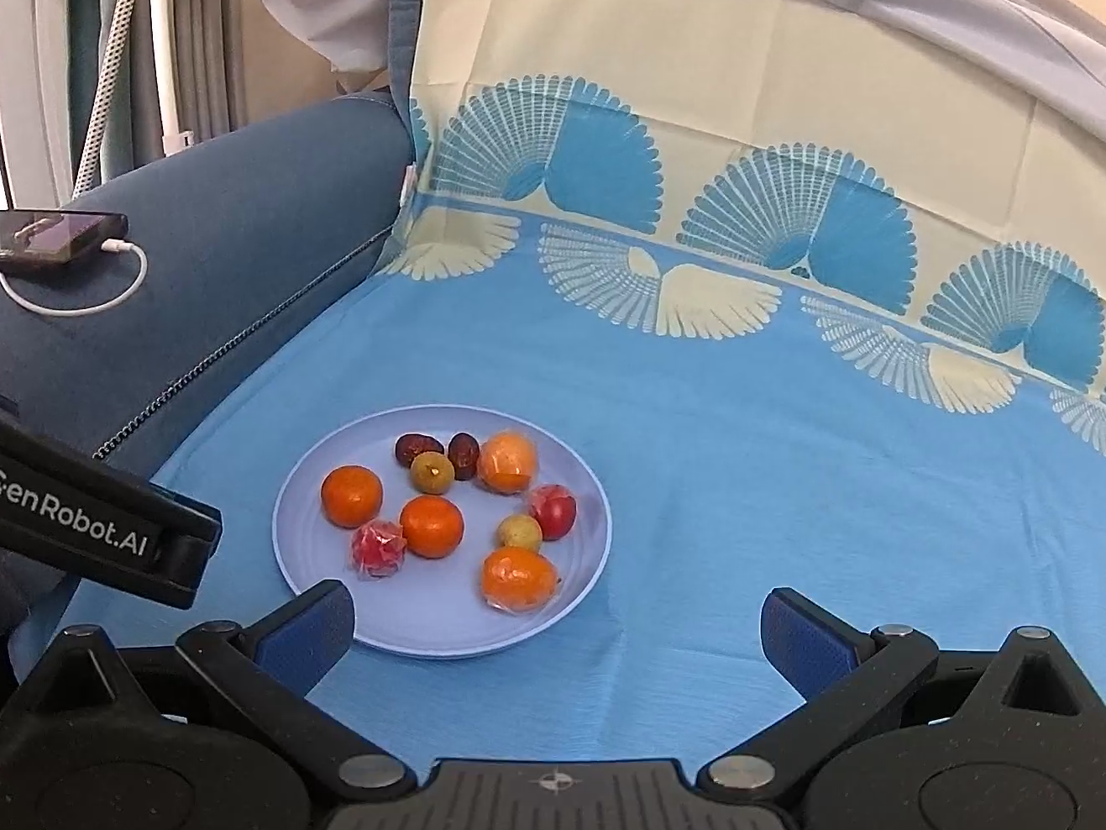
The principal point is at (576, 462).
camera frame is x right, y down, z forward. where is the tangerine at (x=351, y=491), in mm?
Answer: (-124, 29, 359)
